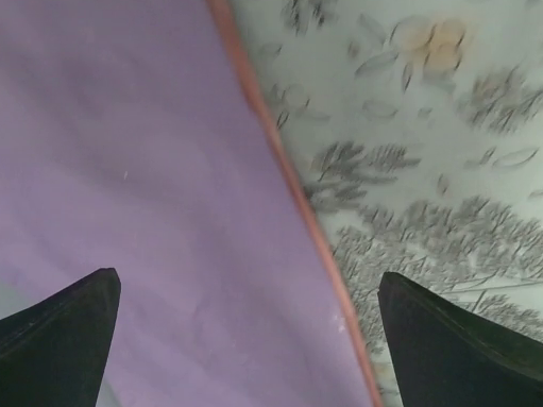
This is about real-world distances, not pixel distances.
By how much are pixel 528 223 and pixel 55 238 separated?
0.788ft

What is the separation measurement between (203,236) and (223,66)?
0.092 m

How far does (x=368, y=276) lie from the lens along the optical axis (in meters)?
0.186

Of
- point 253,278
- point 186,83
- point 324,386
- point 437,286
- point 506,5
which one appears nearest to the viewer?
point 506,5

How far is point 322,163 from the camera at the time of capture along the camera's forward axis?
150 millimetres

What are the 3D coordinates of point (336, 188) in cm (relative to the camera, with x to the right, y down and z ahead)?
(2.2, -0.5, 15.6)

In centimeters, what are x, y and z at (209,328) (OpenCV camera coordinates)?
(-3.9, 7.8, 28.2)

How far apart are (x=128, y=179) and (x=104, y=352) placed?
3.29 inches

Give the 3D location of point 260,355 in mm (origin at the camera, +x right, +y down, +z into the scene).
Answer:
(-7, 96, 285)

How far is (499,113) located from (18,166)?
0.206 meters

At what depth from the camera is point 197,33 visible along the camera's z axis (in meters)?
0.129

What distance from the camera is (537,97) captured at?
111 mm

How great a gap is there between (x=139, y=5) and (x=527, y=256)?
0.142m

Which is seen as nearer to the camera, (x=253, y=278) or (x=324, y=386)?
(x=253, y=278)

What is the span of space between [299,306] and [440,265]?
0.079 metres

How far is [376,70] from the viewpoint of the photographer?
0.120m

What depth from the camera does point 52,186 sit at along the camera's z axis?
221 mm

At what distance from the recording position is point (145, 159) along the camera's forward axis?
0.180 m

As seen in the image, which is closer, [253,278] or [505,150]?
[505,150]

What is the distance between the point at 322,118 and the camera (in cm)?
13.7

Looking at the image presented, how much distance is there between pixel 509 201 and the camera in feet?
0.445

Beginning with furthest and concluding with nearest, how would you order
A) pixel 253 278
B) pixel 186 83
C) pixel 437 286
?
pixel 253 278 > pixel 437 286 > pixel 186 83

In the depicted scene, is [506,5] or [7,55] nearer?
[506,5]
